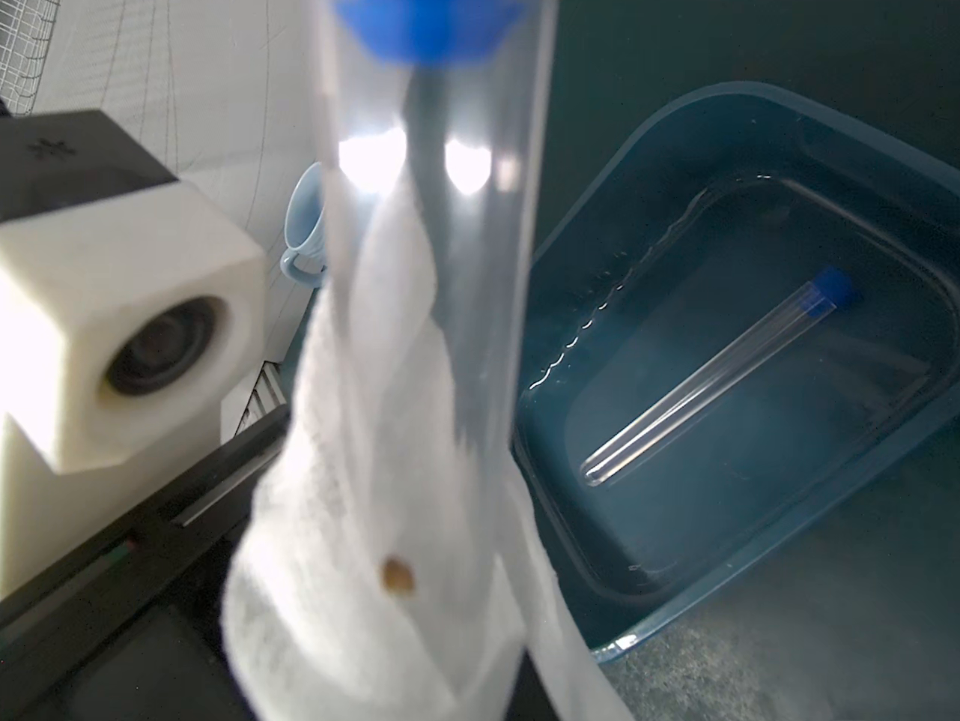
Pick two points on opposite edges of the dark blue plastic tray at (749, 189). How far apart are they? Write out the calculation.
True span ≈ 16.4 cm
Opposite edges: (609, 163), (847, 496)
Span in pixels = sqrt((847 - 609)^2 + (496 - 163)^2) = 409 px
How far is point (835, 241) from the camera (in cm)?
23.6
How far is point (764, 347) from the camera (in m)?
0.247
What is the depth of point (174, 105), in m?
0.539
